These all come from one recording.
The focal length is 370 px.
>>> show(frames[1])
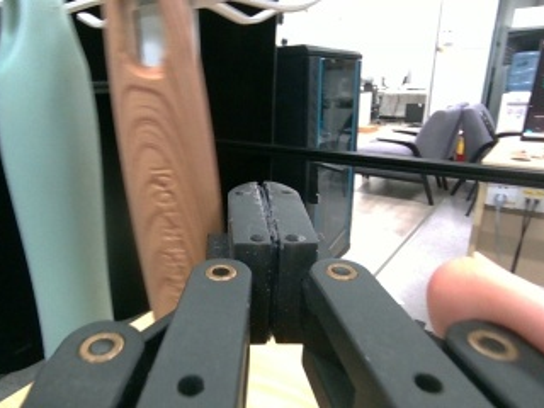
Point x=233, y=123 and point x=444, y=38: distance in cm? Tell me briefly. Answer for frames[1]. Roughly 393 centimeters in a straight line.
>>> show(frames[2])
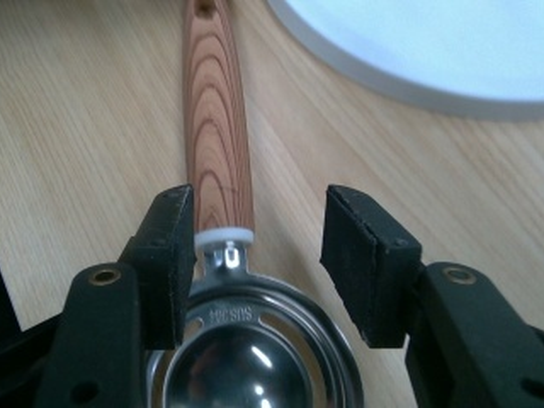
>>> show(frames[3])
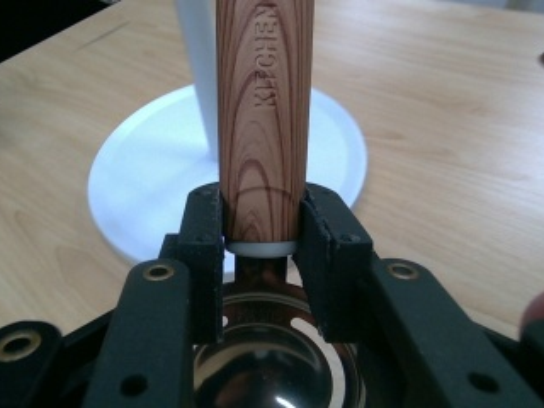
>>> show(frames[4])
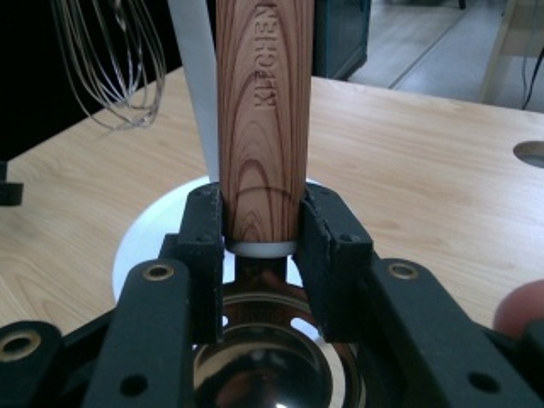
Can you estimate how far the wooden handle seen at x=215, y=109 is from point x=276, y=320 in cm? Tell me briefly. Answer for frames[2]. approx 8 centimeters
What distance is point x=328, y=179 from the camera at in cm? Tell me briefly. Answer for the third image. It's 26 centimeters away.
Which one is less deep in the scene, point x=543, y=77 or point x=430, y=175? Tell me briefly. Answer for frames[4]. point x=430, y=175
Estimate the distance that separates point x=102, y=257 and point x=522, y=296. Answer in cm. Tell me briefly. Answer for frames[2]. ~15 centimeters
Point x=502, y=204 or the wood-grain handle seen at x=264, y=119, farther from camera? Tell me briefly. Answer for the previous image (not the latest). Point x=502, y=204 is further away.
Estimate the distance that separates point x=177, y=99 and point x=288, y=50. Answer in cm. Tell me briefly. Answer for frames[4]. Approximately 51 centimeters.
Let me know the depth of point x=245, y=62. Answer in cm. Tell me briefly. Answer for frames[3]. 9 centimeters, roughly.
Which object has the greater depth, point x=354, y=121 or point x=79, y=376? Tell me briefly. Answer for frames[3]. That's point x=354, y=121.
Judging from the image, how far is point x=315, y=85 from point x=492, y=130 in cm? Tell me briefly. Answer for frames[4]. Just about 24 centimeters.
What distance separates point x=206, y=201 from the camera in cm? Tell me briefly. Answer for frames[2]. 12 centimeters or so.
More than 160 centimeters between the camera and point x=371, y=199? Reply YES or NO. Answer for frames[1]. YES
